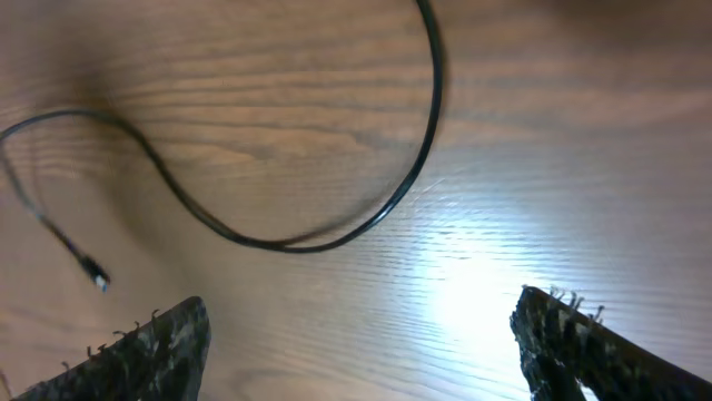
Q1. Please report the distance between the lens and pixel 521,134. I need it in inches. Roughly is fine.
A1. 7

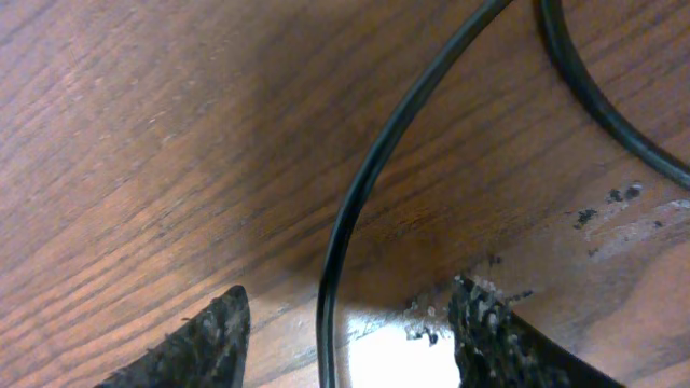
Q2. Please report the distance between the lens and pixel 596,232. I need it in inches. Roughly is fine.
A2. 4

